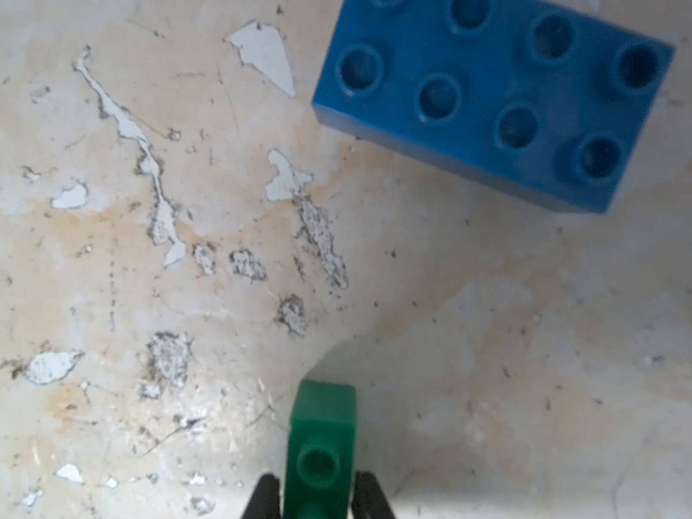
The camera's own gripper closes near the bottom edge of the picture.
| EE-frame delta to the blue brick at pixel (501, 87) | Right by 37 mm, up by 81 mm, forward by 22 mm |
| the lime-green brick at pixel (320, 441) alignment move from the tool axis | Right by 3 mm, up by 19 mm |
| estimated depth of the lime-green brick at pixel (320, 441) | 85 mm |
